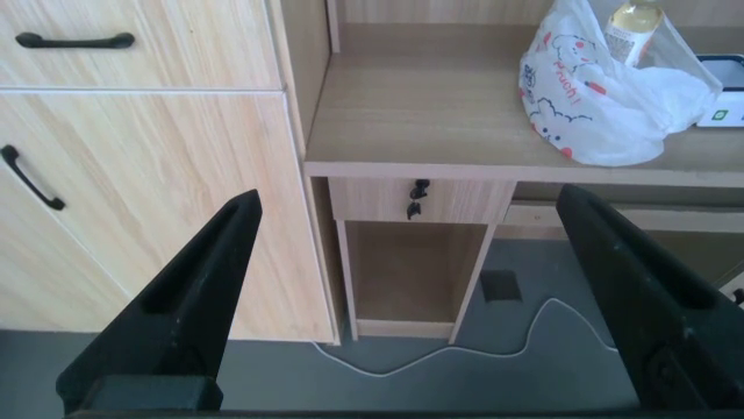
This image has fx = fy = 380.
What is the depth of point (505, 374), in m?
1.043
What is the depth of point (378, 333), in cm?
109.1
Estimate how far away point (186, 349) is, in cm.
8.1
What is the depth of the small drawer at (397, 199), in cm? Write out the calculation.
Physical span ≈ 28.9 cm
Edge pixels: (331, 198), (508, 203)
Span in pixels = √((508 − 331)² + (203 − 198)²) = 177 px
Depth = focal length × physical span / span in pixels = 380 × 28.9 / 177 = 62.0 cm
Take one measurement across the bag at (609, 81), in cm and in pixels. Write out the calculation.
Physical span ≈ 25.6 cm
Edge pixels: (539, 28), (675, 132)
Span in pixels = √((675 − 539)² + (132 − 28)²) = 171 px
